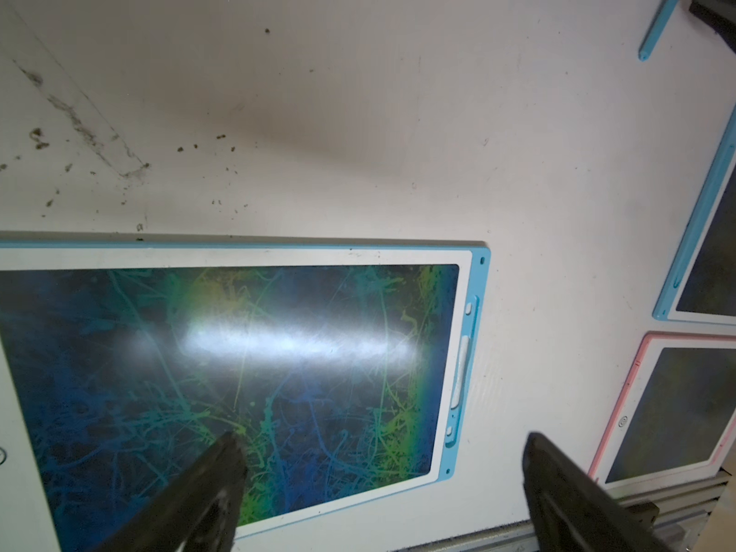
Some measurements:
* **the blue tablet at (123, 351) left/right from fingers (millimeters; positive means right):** -129
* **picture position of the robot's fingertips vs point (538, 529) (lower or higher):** higher
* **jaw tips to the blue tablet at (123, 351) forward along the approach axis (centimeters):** 6
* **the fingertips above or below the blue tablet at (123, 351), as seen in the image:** below
